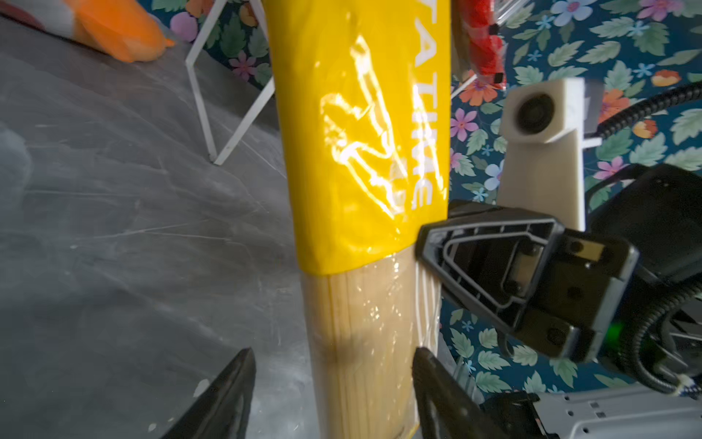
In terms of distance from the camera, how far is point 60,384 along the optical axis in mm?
143

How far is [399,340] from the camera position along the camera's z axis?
4.39 inches

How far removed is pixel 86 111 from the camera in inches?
9.33

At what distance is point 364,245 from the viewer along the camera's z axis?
9.7cm

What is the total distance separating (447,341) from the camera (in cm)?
71.6

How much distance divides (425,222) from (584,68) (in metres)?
0.819

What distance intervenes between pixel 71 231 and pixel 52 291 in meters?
0.044

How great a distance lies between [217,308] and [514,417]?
43.1 cm

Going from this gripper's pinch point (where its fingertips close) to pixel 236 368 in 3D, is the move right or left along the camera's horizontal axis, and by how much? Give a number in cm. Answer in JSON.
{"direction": "left", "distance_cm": 3.2}

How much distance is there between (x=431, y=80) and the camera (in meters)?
0.100

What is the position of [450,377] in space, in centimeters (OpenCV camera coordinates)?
(3.5, 4.5, 7.5)

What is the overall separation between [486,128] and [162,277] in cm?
82.1

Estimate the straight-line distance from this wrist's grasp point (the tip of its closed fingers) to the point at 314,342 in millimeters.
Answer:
13

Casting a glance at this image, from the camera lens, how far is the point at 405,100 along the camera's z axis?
95 millimetres

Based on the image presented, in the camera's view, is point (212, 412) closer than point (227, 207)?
Yes

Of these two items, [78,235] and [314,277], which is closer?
[314,277]

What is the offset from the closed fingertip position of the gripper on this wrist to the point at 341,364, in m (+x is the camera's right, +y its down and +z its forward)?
(0.003, 0.004, 0.007)

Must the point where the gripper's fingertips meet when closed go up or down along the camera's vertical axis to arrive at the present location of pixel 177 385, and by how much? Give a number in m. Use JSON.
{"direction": "down", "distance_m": 0.064}

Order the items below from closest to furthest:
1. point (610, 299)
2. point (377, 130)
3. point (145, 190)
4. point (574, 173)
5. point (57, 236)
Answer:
point (377, 130), point (610, 299), point (574, 173), point (57, 236), point (145, 190)

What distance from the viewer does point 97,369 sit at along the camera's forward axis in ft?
0.516

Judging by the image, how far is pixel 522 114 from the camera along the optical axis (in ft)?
0.487

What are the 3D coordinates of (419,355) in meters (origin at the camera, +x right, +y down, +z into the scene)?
(0.030, 0.045, 0.088)

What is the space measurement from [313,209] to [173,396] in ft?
0.623

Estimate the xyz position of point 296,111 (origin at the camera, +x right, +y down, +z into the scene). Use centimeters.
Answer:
(-1.3, -3.4, 7.9)

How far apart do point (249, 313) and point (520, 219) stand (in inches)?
9.84

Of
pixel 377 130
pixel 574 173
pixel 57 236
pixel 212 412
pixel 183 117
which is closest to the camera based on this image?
pixel 212 412

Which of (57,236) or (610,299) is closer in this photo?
(610,299)
